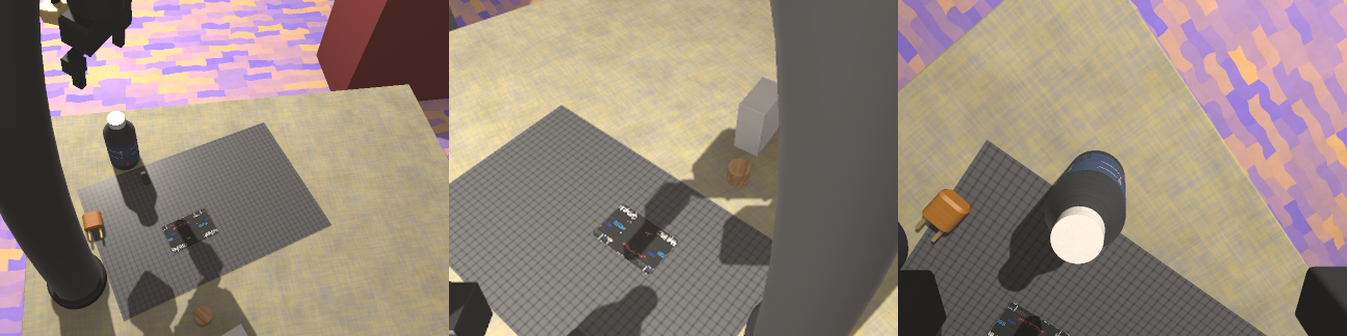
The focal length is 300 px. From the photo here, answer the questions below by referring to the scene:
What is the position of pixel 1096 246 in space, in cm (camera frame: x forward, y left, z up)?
(17.1, 1.5, -4.4)

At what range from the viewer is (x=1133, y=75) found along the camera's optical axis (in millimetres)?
266

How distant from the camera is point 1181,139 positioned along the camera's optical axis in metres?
0.280

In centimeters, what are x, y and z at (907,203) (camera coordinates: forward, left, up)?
(29.6, 21.1, -3.5)

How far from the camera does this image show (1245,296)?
0.321m

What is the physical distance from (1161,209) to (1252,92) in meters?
0.751

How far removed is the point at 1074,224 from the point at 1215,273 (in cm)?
20.8

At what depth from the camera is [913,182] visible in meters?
0.291

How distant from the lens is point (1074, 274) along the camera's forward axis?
314mm

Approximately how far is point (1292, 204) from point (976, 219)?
3.245ft

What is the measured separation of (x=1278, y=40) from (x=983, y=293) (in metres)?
0.957

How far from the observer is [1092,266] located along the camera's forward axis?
31.2 centimetres

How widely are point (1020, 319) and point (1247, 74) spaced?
2.840 ft

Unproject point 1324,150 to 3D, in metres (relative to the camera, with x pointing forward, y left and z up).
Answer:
(0.946, -0.641, 0.055)

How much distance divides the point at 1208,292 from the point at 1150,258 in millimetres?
74

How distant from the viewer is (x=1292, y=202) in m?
0.988

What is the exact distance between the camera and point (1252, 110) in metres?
0.915

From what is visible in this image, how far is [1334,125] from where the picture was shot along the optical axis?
0.926m
